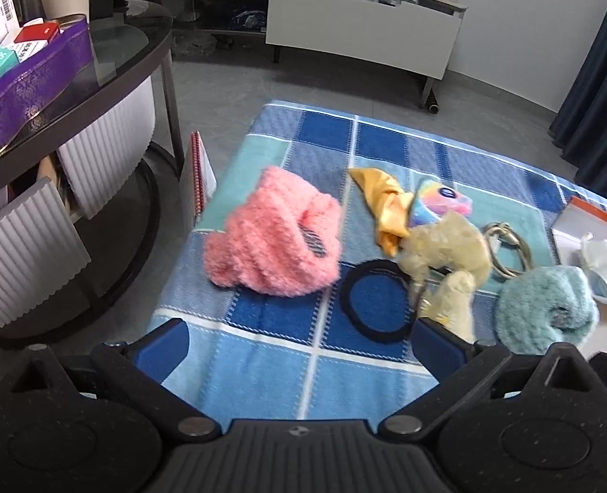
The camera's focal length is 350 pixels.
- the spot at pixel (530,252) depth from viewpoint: 28 centimetres
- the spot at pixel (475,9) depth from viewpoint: 110 centimetres
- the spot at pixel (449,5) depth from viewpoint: 87 centimetres
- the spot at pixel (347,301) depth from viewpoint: 24 centimetres
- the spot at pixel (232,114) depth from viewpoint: 103 centimetres
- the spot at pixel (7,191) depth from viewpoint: 28 centimetres
